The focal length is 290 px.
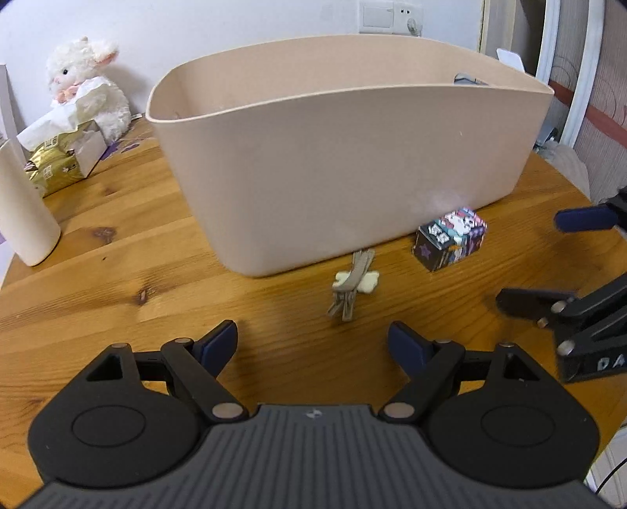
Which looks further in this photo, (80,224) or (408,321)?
(80,224)

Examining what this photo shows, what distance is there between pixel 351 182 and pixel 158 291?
0.155 metres

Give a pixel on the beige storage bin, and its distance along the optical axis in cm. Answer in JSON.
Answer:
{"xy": [333, 165], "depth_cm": 13.1}

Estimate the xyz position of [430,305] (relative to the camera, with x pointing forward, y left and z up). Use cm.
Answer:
(17.5, -7.3, -3.1)

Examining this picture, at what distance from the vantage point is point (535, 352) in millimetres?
144

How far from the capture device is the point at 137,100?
46.5cm

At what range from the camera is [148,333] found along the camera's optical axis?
17.1 centimetres

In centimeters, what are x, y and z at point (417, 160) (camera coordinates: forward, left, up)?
(14.6, -5.5, 5.2)

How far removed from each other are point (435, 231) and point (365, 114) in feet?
0.327

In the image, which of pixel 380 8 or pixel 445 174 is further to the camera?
pixel 380 8

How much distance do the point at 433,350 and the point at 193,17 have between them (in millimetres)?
638

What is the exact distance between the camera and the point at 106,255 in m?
0.221

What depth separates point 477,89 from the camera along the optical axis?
117 mm

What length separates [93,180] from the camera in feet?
1.055

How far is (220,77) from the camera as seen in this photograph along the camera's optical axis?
239 millimetres

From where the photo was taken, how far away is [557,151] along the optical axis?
1.436 ft

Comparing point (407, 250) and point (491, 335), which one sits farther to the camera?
point (407, 250)

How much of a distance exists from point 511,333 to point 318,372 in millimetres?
127
